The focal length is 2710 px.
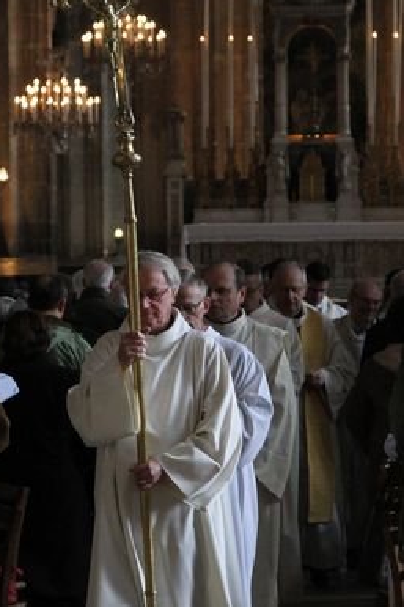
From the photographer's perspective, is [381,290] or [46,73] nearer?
[381,290]

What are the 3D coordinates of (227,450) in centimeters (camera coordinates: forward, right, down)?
(928, 9, 50)

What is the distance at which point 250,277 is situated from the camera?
17.7 m

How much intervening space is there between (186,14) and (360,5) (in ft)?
60.3

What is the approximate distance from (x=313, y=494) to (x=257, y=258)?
681 inches

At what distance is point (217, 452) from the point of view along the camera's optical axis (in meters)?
9.25

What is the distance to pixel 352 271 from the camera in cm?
3316

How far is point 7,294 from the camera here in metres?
18.7

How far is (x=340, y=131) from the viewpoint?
3634 centimetres

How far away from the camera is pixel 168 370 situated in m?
9.37

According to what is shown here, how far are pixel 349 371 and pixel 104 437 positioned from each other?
22.3 feet

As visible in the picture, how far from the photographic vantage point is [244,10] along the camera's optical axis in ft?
139

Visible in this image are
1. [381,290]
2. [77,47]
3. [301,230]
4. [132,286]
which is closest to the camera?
[132,286]

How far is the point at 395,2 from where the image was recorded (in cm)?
4234

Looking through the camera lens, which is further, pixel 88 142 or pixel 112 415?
pixel 88 142

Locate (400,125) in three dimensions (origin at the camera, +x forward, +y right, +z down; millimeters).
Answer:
(38840, 2831, -2550)

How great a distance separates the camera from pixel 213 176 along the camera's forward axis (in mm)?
38200

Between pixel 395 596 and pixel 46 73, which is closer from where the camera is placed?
pixel 395 596

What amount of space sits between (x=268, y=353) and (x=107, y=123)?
2782cm

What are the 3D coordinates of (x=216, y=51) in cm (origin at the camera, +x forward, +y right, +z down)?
(4204, 22, -391)

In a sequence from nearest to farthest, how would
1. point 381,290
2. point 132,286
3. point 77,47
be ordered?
point 132,286, point 381,290, point 77,47

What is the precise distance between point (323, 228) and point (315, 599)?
1805 centimetres

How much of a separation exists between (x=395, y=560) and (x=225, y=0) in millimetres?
33401
